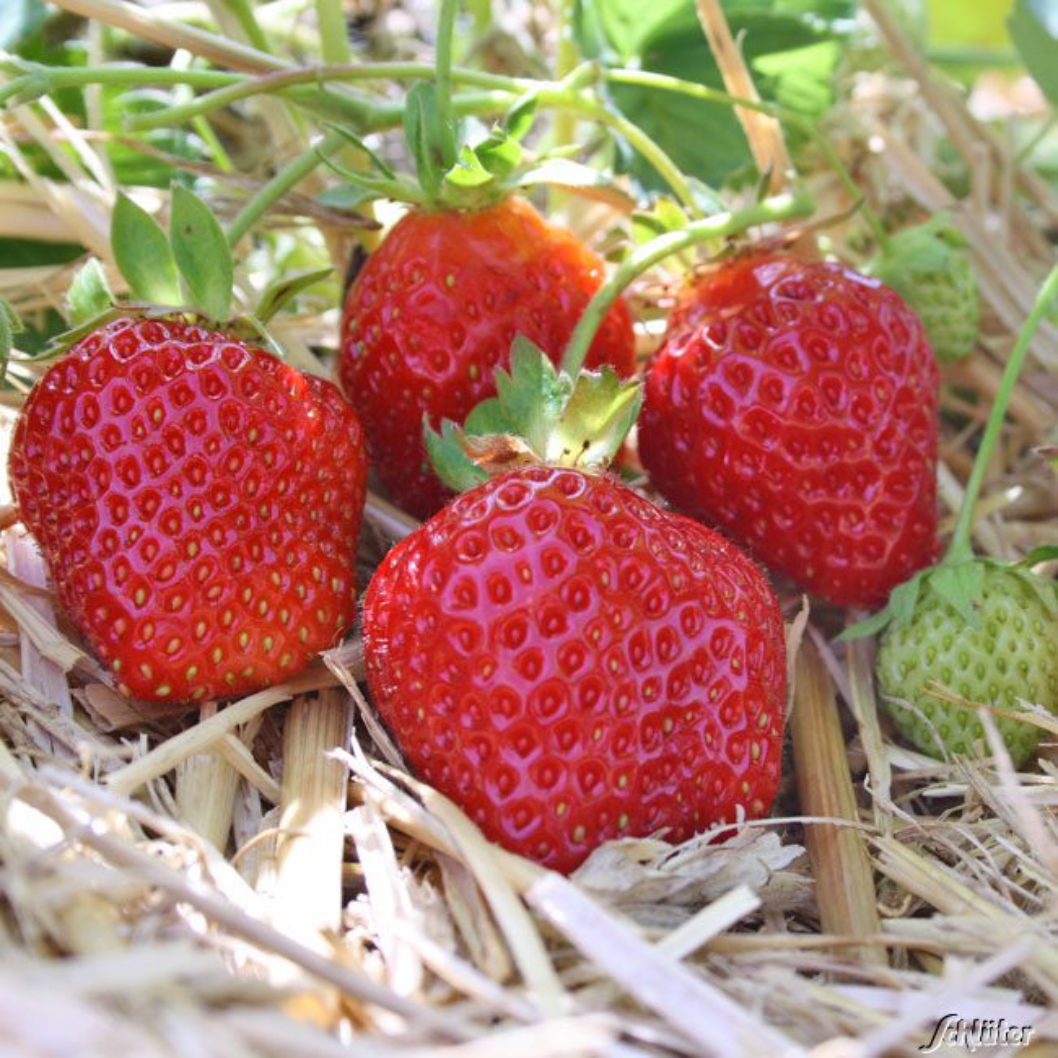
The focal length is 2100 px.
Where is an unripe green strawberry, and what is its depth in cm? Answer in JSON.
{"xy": [935, 284], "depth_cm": 25.4}
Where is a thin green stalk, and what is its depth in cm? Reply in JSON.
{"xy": [316, 78], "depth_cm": 22.6}
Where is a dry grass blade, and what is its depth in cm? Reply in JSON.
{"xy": [832, 801], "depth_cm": 21.1}
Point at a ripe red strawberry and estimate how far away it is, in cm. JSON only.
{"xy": [578, 664], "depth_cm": 19.0}
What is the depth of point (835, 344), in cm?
22.4
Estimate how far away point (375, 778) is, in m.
0.19
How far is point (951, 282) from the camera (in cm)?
25.3
